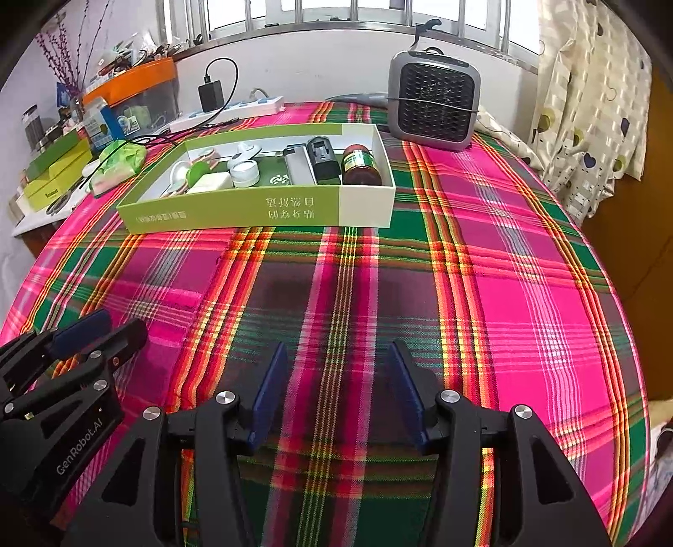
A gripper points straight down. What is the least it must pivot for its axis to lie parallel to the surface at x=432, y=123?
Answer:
8°.
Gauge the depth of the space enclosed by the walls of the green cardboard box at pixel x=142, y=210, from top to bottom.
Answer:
0.032 m.
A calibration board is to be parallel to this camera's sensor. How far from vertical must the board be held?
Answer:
50°.
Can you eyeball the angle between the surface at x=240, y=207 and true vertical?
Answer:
2°.
